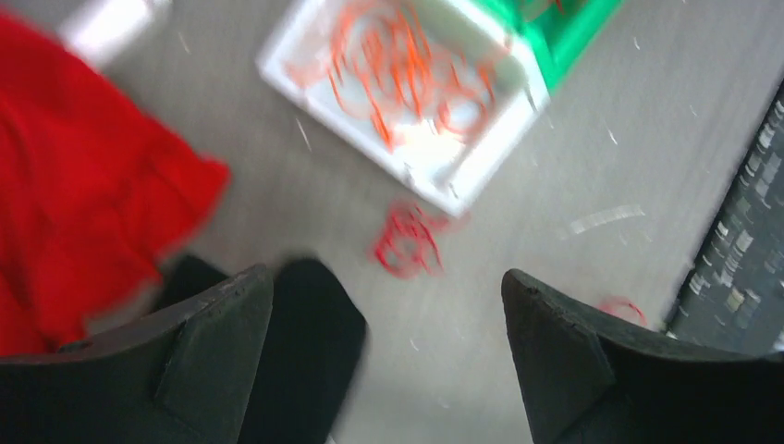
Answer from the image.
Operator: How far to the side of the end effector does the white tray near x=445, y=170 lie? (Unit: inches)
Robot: Probably 1.9 in to the right.
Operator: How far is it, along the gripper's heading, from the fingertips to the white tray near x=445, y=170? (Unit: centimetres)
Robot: 17.9 cm or so.
